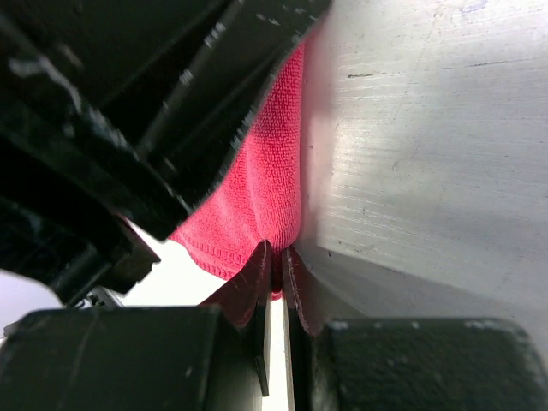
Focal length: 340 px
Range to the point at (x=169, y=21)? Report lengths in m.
About 0.065 m.

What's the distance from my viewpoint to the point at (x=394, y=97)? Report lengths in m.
About 0.097 m.

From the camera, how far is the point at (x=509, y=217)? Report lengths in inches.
About 3.3 in.

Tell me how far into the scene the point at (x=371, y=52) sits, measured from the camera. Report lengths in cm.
About 9.9 cm.

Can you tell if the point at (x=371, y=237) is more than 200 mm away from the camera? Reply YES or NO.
NO.

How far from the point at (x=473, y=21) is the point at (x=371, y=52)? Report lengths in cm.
About 2.8 cm.

